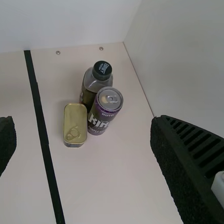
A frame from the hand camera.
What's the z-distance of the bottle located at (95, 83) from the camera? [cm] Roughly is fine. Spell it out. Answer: forty-two centimetres
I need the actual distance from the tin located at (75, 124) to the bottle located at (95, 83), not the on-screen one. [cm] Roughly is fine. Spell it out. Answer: eleven centimetres
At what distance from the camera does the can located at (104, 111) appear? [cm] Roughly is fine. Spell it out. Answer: thirty-nine centimetres
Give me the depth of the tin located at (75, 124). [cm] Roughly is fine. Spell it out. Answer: forty-seven centimetres
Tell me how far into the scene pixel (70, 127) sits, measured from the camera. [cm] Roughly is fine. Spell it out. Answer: forty-six centimetres
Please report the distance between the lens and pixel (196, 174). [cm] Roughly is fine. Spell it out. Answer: seven centimetres
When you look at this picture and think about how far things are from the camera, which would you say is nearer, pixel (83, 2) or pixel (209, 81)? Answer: pixel (209, 81)
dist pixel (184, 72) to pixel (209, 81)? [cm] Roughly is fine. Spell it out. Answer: seven centimetres
